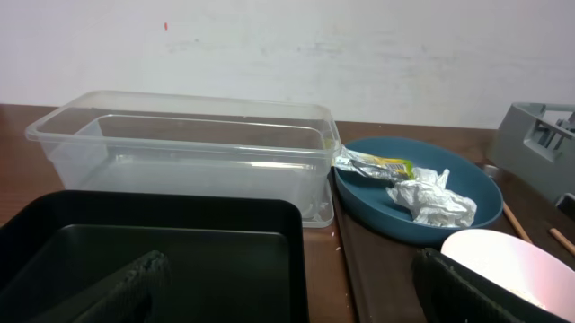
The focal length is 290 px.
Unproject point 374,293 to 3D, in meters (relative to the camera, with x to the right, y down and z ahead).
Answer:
(0.079, 0.124, 0.271)

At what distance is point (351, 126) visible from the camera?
606 millimetres

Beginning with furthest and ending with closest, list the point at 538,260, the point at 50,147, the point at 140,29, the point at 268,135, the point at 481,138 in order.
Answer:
the point at 481,138
the point at 140,29
the point at 268,135
the point at 50,147
the point at 538,260

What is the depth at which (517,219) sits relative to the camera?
37.9cm

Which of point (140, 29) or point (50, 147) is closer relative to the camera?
point (50, 147)

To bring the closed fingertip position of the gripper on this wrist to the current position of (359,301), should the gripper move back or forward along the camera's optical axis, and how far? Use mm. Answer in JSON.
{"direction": "forward", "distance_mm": 167}

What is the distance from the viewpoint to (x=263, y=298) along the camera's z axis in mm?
260

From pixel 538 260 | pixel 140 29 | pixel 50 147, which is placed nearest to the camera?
pixel 538 260

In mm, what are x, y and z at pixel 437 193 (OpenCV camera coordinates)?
(161, 34, 317)

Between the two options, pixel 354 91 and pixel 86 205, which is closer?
pixel 86 205

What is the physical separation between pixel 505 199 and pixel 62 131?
580 millimetres

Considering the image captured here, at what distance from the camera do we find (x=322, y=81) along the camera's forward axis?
582 millimetres

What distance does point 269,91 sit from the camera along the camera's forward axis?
1.932ft

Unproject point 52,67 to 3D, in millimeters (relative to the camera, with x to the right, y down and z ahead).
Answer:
(-453, -180, 551)

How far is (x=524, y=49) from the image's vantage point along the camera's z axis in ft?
1.850

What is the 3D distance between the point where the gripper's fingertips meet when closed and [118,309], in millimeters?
48

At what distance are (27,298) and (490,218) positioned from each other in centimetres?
45.7

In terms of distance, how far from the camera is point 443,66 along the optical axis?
576 millimetres

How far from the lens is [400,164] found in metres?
0.397

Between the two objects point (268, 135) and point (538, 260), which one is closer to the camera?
point (538, 260)

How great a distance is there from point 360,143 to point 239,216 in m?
0.215

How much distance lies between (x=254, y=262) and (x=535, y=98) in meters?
0.685

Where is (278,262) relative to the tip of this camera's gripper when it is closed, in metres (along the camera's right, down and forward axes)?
(-0.011, 0.069, 0.201)

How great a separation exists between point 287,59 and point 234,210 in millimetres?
350

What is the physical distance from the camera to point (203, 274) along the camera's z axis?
0.905ft

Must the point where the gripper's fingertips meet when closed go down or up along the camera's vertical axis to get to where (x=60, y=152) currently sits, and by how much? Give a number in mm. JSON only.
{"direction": "up", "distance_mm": 43}

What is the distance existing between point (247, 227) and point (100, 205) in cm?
16.0
